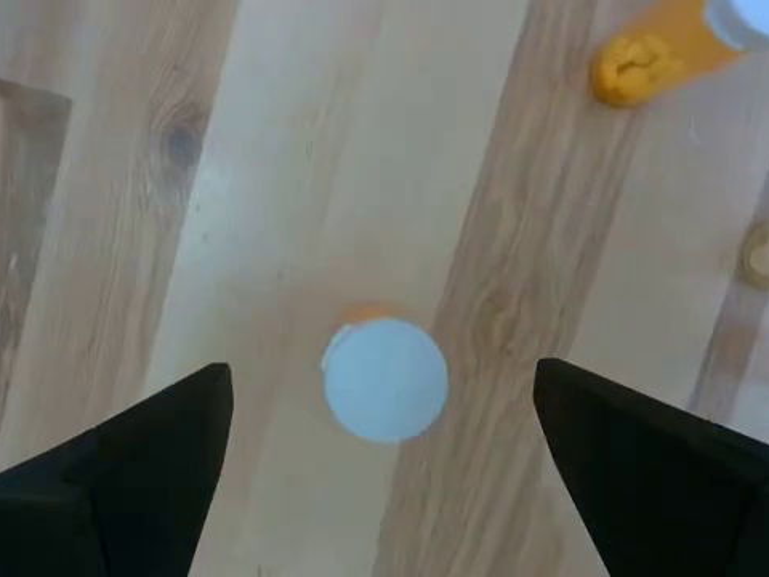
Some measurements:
Question: If y increases upward from the bottom of the image, is the y of the small bottle near (689, 37) minus the y of the white cap near (383, 363) negative or positive? Return JSON.
Answer: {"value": "positive"}

Question: If this picture were projected onto a translucent screen, which side would the small bottle near (689, 37) be on for someone watching from behind it: right or left? Return JSON.
Answer: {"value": "left"}

Question: If a horizontal line sweeps down the photo from its top edge, which would it touch first, the white cap near (383, 363) or the small bottle near (689, 37)? Return JSON.
Answer: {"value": "the small bottle"}

Question: If an outpainting tool extended the scene outward past the white cap near (383, 363), away from the small bottle near (689, 37), which border would grow, left or right? Return JSON.
Answer: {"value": "left"}

